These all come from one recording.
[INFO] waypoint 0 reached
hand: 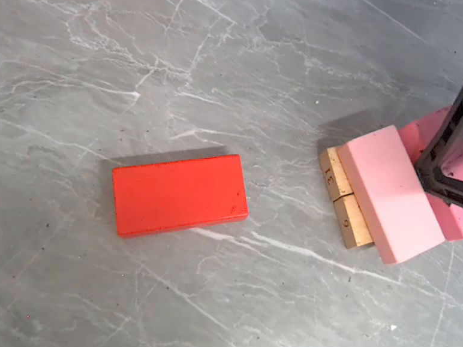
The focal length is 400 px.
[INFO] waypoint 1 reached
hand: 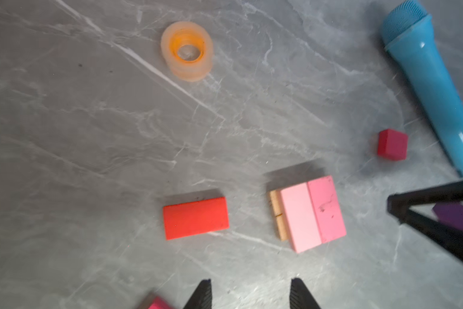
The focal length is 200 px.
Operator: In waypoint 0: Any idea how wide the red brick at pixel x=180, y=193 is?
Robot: 3.1 centimeters
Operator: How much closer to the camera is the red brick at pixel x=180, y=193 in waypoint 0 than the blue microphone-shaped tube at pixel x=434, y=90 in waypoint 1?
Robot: 6.1 centimeters
